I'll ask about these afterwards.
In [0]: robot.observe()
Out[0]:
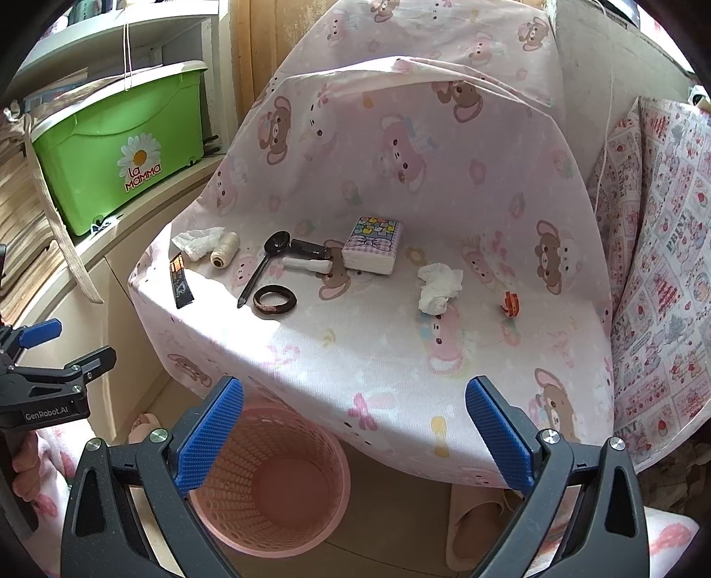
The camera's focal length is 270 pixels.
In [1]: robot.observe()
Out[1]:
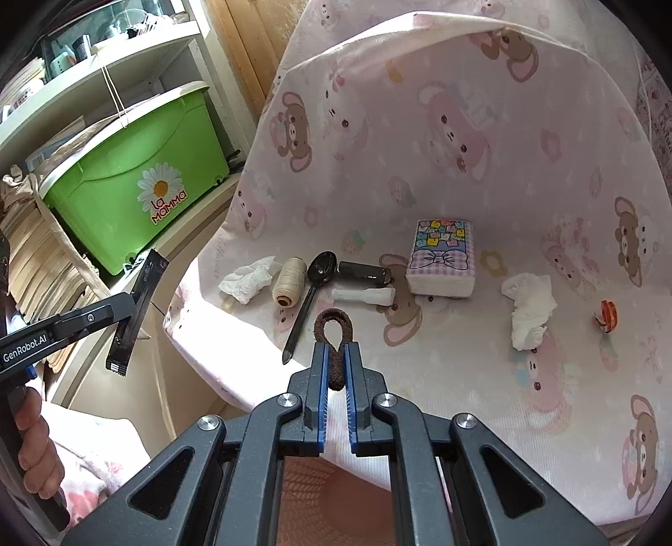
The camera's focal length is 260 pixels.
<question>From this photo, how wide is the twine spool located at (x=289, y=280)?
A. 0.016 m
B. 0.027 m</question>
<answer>B. 0.027 m</answer>
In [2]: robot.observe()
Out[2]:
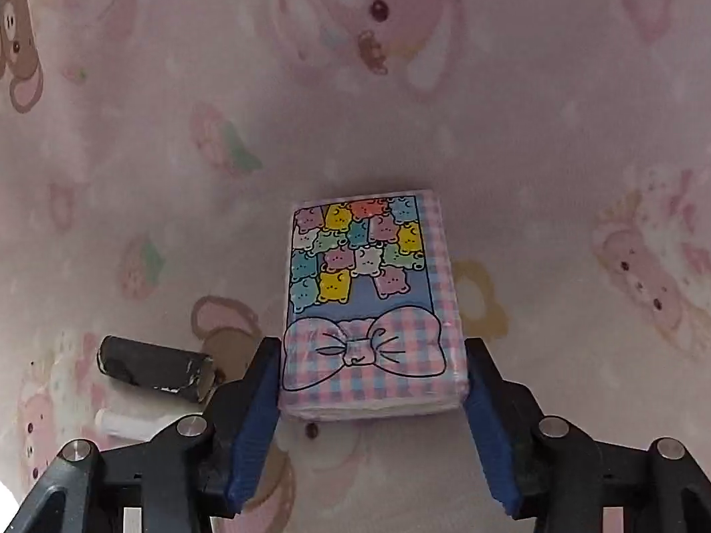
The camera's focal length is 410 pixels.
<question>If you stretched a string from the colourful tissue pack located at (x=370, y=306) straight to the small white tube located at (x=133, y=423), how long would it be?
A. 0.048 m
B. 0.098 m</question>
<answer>B. 0.098 m</answer>
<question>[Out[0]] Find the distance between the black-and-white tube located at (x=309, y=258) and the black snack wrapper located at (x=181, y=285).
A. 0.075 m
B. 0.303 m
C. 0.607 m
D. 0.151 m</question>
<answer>D. 0.151 m</answer>
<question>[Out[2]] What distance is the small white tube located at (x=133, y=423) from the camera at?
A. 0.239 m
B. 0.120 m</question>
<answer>B. 0.120 m</answer>
